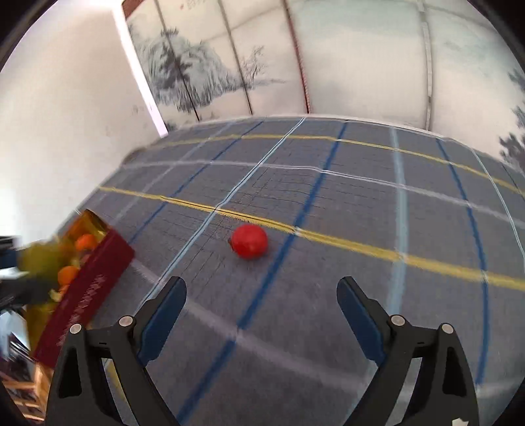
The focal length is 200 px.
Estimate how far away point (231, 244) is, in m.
0.175
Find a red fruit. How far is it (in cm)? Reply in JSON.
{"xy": [248, 242], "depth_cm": 16.8}
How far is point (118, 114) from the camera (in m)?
1.232
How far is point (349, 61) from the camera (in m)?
0.492
